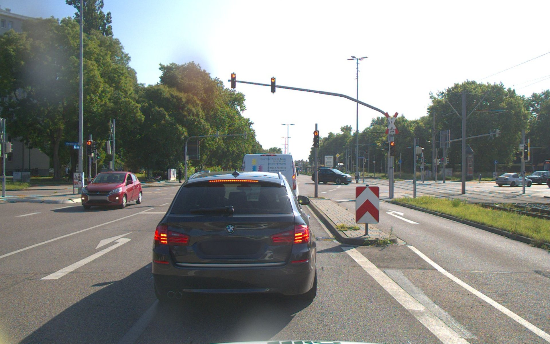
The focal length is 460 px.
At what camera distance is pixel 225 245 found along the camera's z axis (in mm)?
4558

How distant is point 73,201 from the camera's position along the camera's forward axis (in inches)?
898

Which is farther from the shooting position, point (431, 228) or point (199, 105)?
point (199, 105)

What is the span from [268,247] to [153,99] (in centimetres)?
5626

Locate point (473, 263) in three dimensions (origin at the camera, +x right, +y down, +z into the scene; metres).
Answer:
(3.32, 1.53, 7.92)

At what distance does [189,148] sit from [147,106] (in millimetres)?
10456

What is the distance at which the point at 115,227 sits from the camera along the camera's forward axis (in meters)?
12.5

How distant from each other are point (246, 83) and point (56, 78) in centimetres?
3759

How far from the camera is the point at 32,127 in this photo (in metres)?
54.4

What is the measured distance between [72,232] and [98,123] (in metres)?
46.6

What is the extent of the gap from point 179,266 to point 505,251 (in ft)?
23.3

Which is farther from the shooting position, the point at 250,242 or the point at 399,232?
the point at 399,232

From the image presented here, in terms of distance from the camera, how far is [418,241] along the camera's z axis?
32.4ft

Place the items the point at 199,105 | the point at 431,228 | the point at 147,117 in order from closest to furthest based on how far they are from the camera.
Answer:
the point at 431,228
the point at 147,117
the point at 199,105

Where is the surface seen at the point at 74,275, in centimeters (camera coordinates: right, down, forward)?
(-302, 148, 680)

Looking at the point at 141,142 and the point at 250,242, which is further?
the point at 141,142

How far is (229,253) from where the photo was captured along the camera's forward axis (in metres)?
4.51

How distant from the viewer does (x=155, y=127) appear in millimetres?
65996

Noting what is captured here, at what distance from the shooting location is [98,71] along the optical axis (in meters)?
50.4

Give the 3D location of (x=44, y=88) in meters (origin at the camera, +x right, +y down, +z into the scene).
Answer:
(-28.00, -9.21, 55.06)

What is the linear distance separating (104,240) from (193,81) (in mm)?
54374

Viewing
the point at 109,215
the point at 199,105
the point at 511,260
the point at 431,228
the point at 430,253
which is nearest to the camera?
the point at 511,260

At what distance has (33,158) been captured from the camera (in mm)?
70719
